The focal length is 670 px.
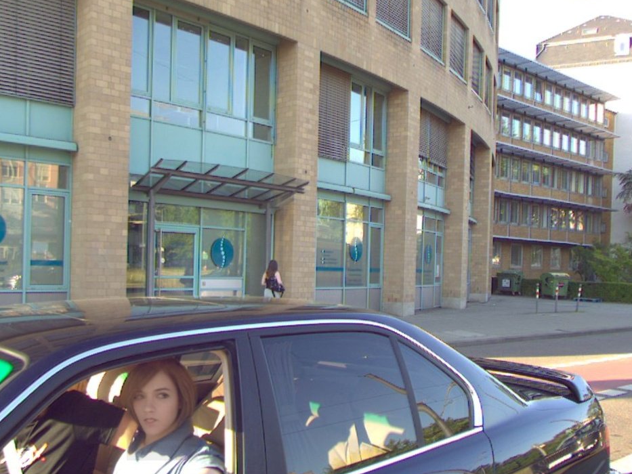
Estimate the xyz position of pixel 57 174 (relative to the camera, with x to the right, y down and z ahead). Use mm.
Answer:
(-5775, -1346, 14729)

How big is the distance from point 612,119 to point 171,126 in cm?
5737

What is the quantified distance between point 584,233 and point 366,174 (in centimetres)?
4286

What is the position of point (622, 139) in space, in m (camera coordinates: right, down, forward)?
(27.81, -8.47, 63.80)

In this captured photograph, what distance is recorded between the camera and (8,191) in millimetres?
12347

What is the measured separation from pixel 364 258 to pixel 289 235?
461 centimetres

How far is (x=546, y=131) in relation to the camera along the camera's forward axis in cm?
5352

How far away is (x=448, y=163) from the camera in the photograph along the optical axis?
1024 inches

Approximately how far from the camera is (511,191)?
48079 millimetres

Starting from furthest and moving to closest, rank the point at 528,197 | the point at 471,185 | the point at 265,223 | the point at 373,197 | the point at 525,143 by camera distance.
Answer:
the point at 528,197 → the point at 525,143 → the point at 471,185 → the point at 373,197 → the point at 265,223

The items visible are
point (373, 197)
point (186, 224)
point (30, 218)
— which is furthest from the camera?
point (373, 197)

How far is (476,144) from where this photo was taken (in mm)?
31159

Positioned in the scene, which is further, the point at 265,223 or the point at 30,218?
the point at 265,223

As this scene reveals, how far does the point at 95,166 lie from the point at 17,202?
1610mm

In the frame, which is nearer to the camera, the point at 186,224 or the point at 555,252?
the point at 186,224

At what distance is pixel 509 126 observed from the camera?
50.5 m

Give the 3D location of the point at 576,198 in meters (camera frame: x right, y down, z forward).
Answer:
(20.05, -2.79, 53.68)

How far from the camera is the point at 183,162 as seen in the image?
13304 mm

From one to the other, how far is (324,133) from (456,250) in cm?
949

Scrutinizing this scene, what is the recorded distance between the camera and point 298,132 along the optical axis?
16732mm

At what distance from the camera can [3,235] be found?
12260mm

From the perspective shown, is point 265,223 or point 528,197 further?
point 528,197

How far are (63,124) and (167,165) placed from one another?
220 cm
